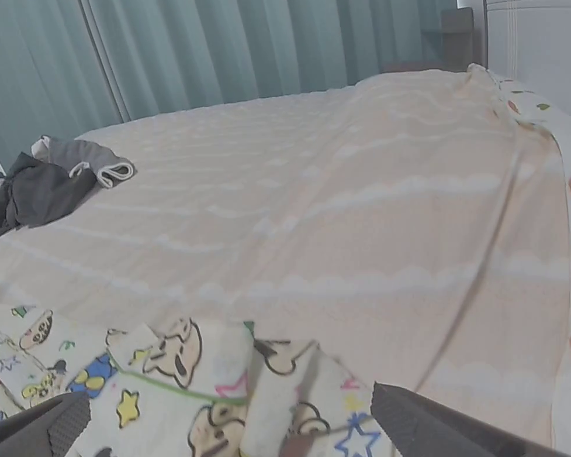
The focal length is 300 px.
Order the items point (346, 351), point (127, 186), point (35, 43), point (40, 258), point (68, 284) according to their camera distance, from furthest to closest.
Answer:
1. point (35, 43)
2. point (127, 186)
3. point (40, 258)
4. point (68, 284)
5. point (346, 351)

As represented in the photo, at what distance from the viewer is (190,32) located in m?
1.267

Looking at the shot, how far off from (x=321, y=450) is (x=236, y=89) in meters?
1.518

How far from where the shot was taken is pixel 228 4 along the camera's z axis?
3.852 ft

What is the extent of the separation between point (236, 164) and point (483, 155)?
430 millimetres

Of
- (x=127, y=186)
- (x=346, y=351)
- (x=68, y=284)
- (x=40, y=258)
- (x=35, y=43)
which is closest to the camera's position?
(x=346, y=351)

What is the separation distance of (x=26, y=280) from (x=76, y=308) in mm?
160

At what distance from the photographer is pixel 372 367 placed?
0.166 meters

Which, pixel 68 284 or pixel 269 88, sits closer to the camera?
pixel 68 284

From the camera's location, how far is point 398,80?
553mm

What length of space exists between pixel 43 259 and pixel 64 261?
0.062 metres

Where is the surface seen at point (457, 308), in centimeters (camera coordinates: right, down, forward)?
(10.5, 4.6, 17.1)

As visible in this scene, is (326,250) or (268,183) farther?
(268,183)

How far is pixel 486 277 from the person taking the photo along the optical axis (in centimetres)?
18.4

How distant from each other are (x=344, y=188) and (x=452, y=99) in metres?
0.287

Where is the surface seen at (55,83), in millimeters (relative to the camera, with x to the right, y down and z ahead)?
(-1390, -947, 1446)

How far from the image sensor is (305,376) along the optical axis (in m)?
0.157

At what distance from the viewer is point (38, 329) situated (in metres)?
0.249

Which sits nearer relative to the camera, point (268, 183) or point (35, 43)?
point (268, 183)

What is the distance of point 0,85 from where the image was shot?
4.772ft

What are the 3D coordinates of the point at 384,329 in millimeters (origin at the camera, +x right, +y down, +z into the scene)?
(61, 60, 178)

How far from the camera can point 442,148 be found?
0.821ft

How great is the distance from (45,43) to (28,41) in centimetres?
16.9
